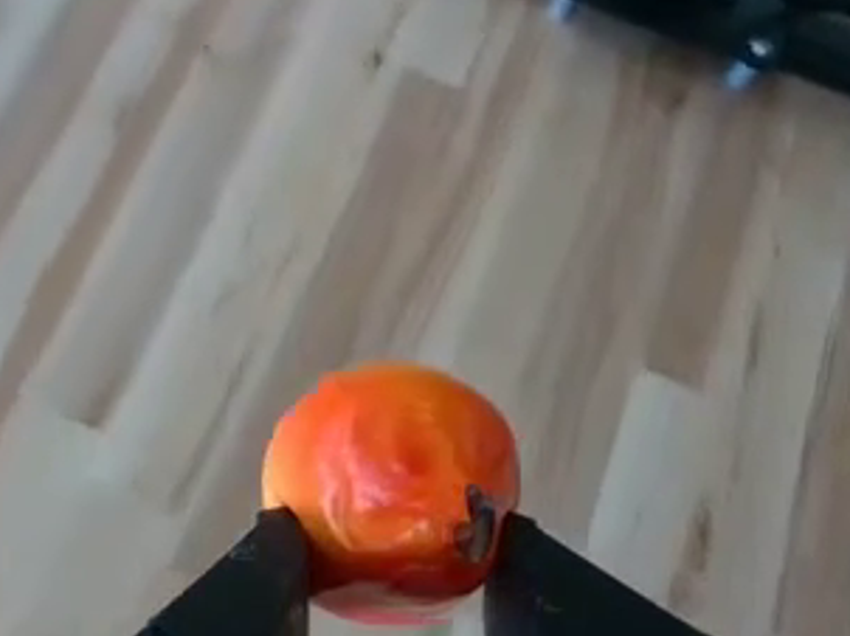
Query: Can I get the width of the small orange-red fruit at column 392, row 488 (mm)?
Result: The small orange-red fruit at column 392, row 488: about 31 mm.
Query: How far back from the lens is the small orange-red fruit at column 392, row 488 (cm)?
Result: I'd say 9.9 cm.
